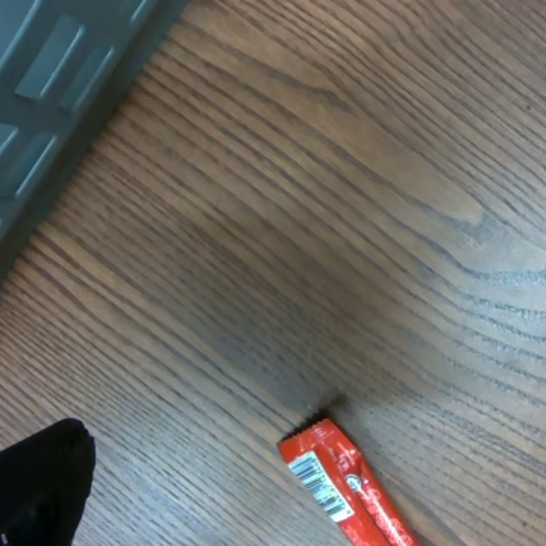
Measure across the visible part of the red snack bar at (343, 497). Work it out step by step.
Real span ~ 2.7 cm
Edges: (326, 512), (371, 473)
Span in the image = sqrt((371 - 326)**2 + (512 - 473)**2) = 60 px
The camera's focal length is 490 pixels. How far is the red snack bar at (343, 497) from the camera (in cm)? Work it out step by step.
Depth = focal length * real span / span in the image = 490 * 2.7 / 60 = 22.1 cm
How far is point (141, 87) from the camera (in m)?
0.215
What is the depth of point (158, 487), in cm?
23.0
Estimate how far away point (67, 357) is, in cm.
22.7
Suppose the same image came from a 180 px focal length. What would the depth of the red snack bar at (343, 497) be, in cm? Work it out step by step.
Depth = focal length * real span / span in the image = 180 * 2.7 / 60 = 8.1 cm
